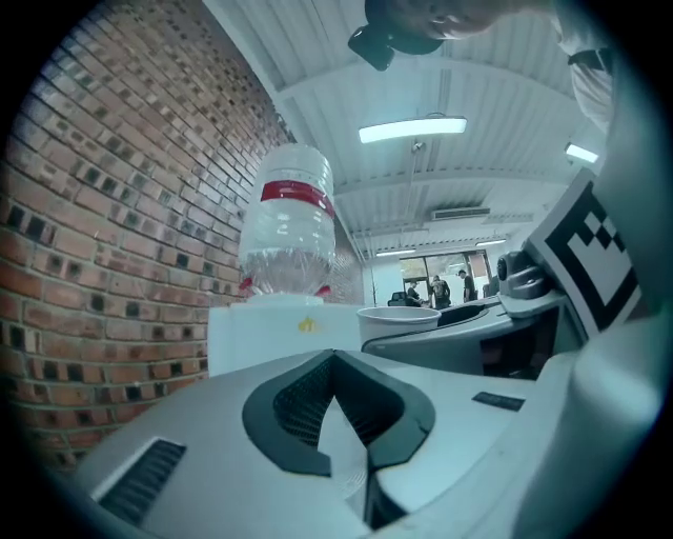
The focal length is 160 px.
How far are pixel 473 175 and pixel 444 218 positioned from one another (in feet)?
3.568

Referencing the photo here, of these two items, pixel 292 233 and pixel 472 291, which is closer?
pixel 292 233

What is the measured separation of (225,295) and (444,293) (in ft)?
13.581

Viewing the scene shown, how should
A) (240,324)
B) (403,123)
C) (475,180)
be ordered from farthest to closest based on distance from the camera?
1. (475,180)
2. (403,123)
3. (240,324)

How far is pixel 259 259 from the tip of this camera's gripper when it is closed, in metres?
0.242

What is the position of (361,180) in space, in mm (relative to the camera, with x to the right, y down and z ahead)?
(389, -1416, 2431)

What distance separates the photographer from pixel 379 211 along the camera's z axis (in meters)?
3.221

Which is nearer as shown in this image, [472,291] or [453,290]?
[472,291]

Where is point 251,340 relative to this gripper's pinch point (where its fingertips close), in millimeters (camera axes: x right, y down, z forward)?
(-109, 34, 54)

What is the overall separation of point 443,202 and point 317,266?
3.668 m

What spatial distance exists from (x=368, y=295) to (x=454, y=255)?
118.91 inches

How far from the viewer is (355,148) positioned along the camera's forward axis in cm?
185.1

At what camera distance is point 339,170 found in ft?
7.249

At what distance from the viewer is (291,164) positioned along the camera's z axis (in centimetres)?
34.3

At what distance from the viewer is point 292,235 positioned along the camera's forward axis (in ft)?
0.987

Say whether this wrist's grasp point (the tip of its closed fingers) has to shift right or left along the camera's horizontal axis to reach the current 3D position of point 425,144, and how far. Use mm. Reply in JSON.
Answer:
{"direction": "right", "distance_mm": 996}

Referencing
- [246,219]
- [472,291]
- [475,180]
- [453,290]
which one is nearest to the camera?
[246,219]

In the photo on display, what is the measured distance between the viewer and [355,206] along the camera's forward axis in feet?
10.069

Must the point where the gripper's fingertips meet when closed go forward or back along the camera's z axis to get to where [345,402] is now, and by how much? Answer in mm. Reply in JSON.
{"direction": "back", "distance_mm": 27}

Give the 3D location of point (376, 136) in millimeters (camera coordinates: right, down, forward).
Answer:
(394, -1302, 1311)

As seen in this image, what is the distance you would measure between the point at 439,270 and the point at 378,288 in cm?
199.5

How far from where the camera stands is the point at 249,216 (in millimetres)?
318

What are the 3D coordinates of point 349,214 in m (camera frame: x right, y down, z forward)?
(0.255, -1.109, 3.298)

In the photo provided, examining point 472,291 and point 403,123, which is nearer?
point 403,123

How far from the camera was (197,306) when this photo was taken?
0.438 metres

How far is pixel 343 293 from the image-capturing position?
2470 millimetres

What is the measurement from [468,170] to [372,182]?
1692mm
